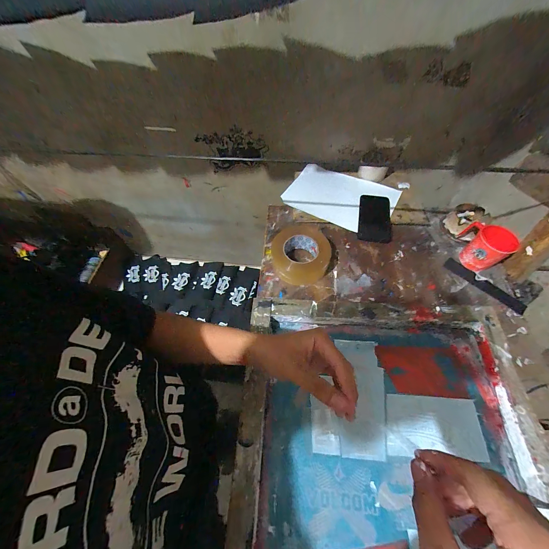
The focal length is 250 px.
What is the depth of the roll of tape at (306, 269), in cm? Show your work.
Edge pixels: (270, 254), (332, 254)
Physical span across the view: about 14.0 cm
Span in pixels = 332 - 270 = 62 px
Distance from the camera = focal length * physical span / span in pixels = 250 * 14.0 / 62 = 56.5 cm
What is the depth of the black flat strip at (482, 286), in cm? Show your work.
Edge pixels: (446, 260), (524, 311)
Physical span across the view: about 20.8 cm
Span in pixels = sqrt((524 - 446)^2 + (311 - 260)^2) = 93 px
Distance from the camera = focal length * physical span / span in pixels = 250 * 20.8 / 93 = 55.9 cm
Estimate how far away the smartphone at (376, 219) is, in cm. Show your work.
Edge pixels: (374, 195), (375, 243)
Physical span across the view: about 12.5 cm
Span in pixels = sqrt((375 - 374)^2 + (243 - 195)^2) = 48 px
Distance from the camera = focal length * physical span / span in pixels = 250 * 12.5 / 48 = 65.1 cm
